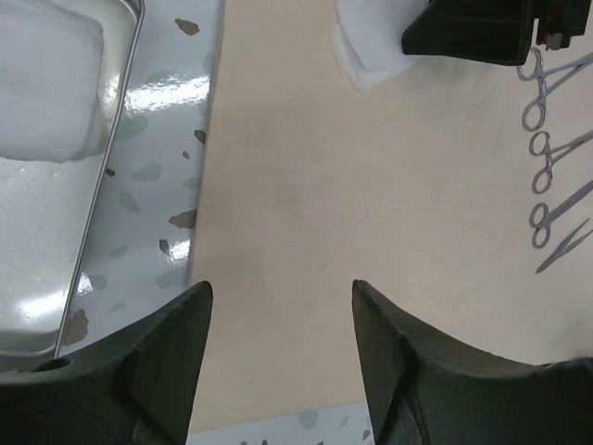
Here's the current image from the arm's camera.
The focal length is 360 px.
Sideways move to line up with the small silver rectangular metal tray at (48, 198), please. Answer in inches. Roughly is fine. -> Left: 5 in
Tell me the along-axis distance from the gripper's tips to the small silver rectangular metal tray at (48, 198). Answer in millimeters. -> About 55 mm
